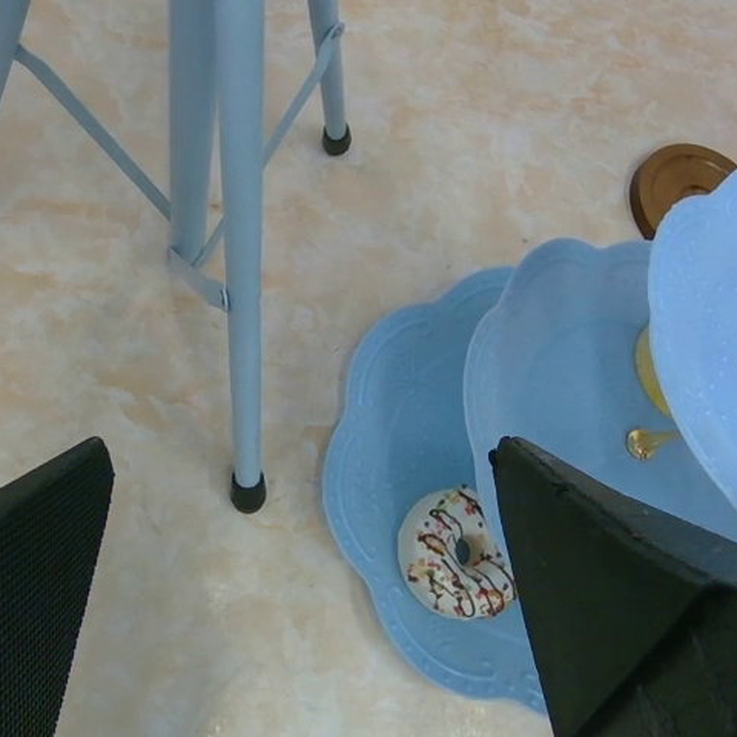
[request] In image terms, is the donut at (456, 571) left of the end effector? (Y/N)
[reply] N
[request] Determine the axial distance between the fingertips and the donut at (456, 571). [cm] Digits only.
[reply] 6.1
